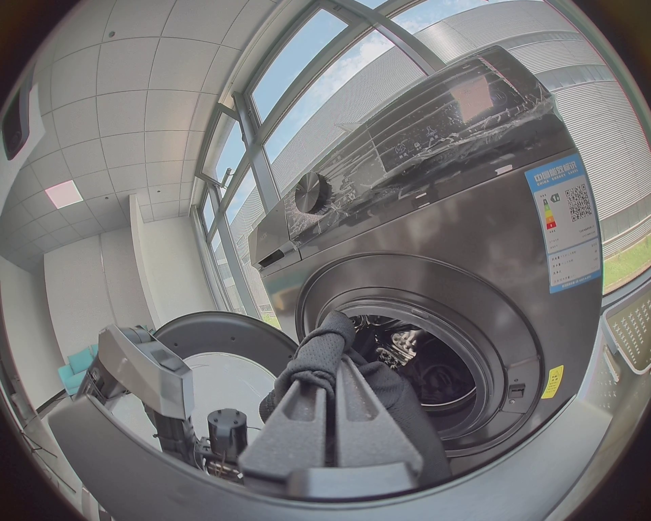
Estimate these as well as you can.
Depth comparison of the spot at pixel [197, 261] and the spot at pixel [356, 196]: the farther is the spot at pixel [197, 261].
Measured from the camera, the closer of the spot at pixel [476, 332] and the spot at pixel [311, 174] is the spot at pixel [476, 332].
Out of the spot at pixel [403, 227] and the spot at pixel [292, 168], the one further from the camera is the spot at pixel [292, 168].
From the spot at pixel [476, 332] to the spot at pixel [357, 258] it is 17 centimetres.
Relative to the camera, the spot at pixel [357, 258] sits at a depth of 23 centimetres.
The spot at pixel [403, 227] lies at a distance from the spot at pixel [356, 196] of about 6 centimetres.
